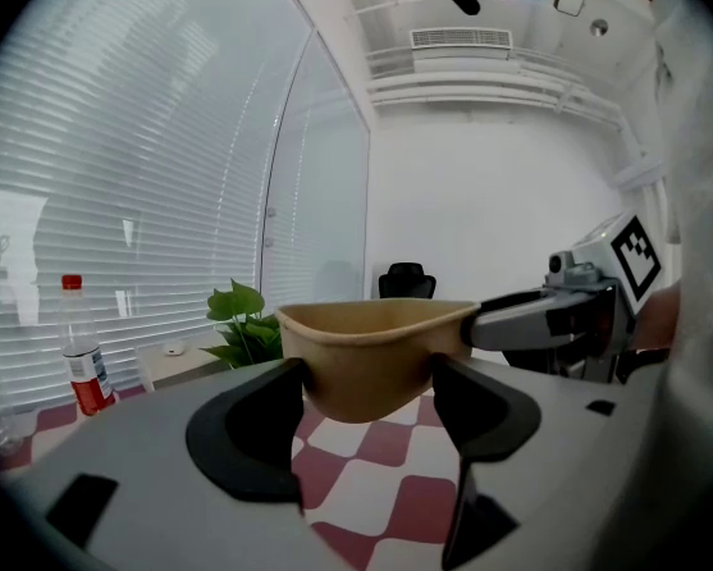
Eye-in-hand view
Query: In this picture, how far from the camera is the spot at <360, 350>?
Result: 3 inches
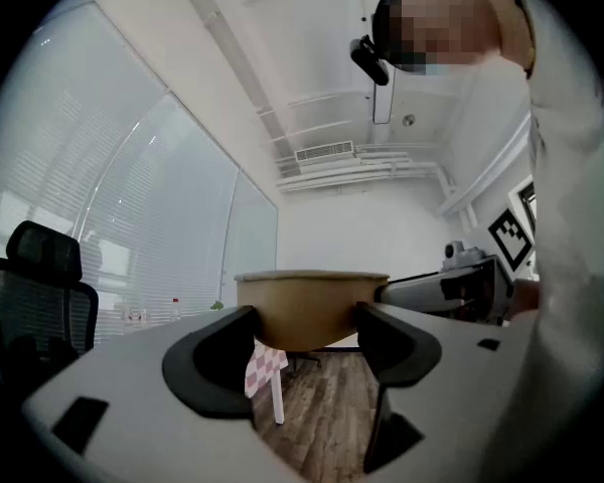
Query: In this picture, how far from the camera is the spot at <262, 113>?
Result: 72 inches
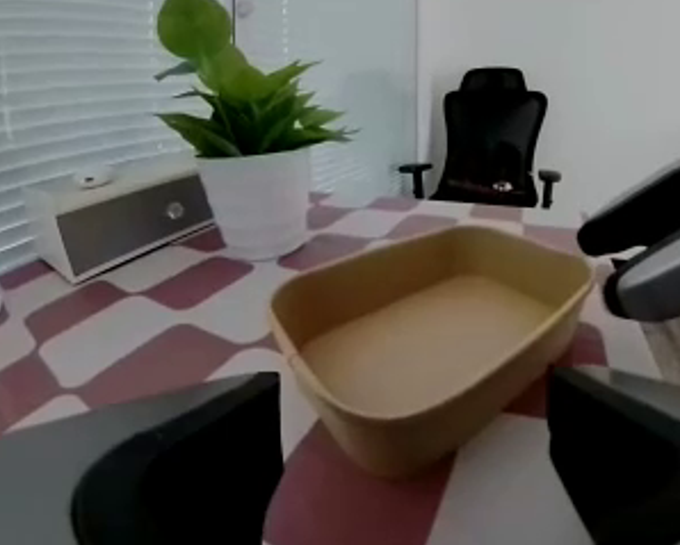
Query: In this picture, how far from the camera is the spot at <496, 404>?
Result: 5 inches
